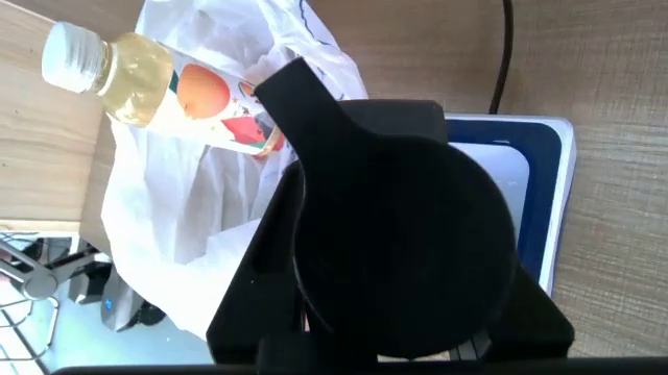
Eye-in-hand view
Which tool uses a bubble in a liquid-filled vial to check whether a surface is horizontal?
A spirit level
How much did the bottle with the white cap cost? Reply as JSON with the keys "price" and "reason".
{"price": null, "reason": "The photo doesn't show what the bottle cost, so I can't tell."}
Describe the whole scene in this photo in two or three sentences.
A large black gripper part with a rounded shape fills the middle of the view, above a brown wood-grain surface. To its left are a crumpled white plastic bag and a bottle of pale yellow liquid with a white cap and fruit on its label. Behind the gripper is a blue and white object, with a black cable nearby, and some metal and dark items show at the lower left.
How far does the camera sit from the point at (538, 198), in cm? Use a full sentence.
The point at (538, 198) sits 15 centimetres from the camera.
Measure the point at (542, 156) to the point at (538, 198), straight line. Give it in cm. Use a full sentence.
The vector from the point at (542, 156) to the point at (538, 198) has a length of 2 centimetres.
From the camera's viewpoint, is the point at (542, 156) closer in than pixel (354, 81)?
yes
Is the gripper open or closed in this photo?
I can't tell, because the dark, rounded black part hides where the fingers would meet.
Please give distance of pixel (614, 57) from pixel (218, 266). Give it in cm. Use a full sentence.
The 3D distance between pixel (614, 57) and pixel (218, 266) comes to 29 centimetres.
